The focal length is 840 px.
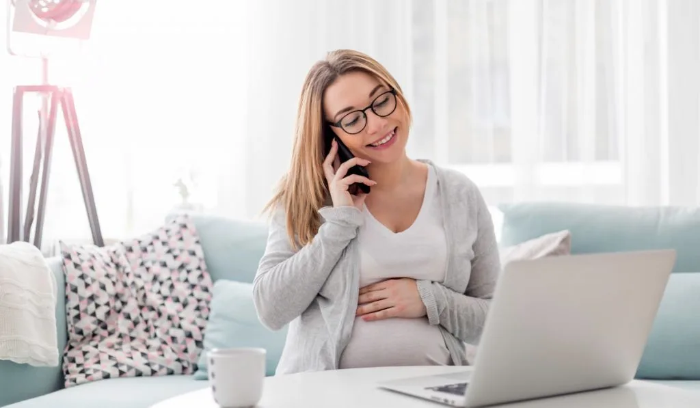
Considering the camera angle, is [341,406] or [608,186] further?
[608,186]

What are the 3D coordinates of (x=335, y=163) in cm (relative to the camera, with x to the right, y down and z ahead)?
(-3, -9, 180)

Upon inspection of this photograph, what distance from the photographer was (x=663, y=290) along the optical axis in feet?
3.60

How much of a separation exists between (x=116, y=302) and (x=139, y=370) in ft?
0.82

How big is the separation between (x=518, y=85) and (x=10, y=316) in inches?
80.3

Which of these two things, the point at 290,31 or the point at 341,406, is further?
the point at 290,31

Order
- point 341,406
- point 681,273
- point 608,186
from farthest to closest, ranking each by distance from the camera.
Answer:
point 608,186 → point 681,273 → point 341,406

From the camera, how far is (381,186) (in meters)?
1.79

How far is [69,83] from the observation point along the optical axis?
3.54 metres

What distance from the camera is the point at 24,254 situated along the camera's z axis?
7.92ft

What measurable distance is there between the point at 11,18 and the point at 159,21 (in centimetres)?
61

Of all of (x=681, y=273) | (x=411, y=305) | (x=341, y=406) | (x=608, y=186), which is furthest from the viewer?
(x=608, y=186)

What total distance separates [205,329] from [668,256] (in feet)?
5.91

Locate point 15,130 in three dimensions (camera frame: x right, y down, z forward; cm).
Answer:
(-125, -27, 314)

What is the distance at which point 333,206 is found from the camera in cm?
168

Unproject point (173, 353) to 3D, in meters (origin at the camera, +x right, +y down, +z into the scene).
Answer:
(-0.53, 0.45, 2.54)

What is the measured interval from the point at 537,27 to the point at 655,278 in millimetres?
2385

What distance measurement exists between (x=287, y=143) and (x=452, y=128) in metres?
0.68

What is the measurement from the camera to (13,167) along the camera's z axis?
10.2ft

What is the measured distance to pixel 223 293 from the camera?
261 centimetres

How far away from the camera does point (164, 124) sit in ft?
11.7

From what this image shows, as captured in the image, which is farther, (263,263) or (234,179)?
(234,179)

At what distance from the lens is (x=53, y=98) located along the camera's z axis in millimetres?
3102
